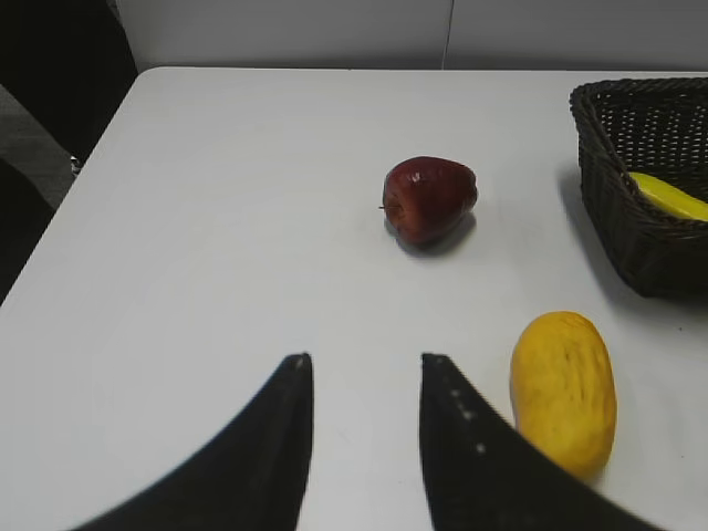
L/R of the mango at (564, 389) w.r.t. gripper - Right.
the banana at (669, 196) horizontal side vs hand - Right.
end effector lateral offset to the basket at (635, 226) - Right by 177 mm.
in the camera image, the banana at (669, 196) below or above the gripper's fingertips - Above.
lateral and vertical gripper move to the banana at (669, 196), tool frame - Right by 234 mm and down by 37 mm.
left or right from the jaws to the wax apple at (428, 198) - Right.
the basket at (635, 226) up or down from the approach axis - Down.
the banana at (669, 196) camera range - 416 mm.
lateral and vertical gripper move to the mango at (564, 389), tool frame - Right by 113 mm and down by 107 mm.
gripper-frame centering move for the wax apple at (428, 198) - Right by 52 mm and down by 37 mm.
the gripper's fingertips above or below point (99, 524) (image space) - Above.
